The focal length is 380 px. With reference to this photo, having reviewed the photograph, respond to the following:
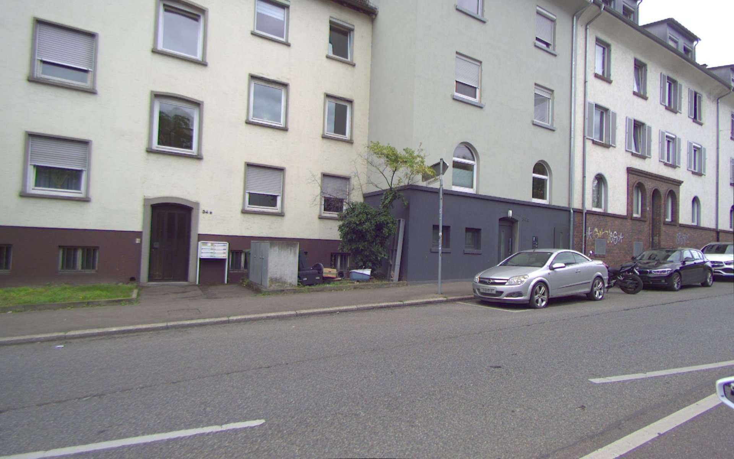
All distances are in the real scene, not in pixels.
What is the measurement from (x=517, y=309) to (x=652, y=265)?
23.9ft

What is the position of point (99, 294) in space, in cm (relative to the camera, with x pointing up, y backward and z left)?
(-137, -865, 622)

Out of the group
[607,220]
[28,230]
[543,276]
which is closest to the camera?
[543,276]

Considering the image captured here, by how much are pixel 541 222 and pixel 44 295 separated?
16.2 metres

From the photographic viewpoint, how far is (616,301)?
31.6ft

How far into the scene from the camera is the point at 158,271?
11.5 metres

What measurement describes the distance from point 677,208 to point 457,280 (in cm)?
1831

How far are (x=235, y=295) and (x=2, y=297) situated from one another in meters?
4.73

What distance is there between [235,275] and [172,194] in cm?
312

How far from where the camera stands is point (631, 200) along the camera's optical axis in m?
20.2

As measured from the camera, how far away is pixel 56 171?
1043cm

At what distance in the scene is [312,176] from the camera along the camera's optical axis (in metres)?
13.8

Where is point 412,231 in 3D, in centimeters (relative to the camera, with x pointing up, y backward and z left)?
(3, -1235, -140)

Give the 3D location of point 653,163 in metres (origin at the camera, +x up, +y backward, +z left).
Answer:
(3.69, -20.89, -15.75)

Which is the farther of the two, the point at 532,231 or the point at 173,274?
the point at 532,231

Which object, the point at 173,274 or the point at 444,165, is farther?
the point at 173,274

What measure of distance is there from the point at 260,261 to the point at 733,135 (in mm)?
34184

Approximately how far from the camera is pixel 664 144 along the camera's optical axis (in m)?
22.1

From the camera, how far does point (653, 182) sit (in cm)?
2071

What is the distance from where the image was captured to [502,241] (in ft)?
49.1

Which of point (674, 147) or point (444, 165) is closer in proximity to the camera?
point (444, 165)

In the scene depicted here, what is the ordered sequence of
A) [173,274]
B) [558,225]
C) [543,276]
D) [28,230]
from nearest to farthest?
[543,276]
[28,230]
[173,274]
[558,225]

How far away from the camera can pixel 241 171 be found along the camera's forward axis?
41.1 ft
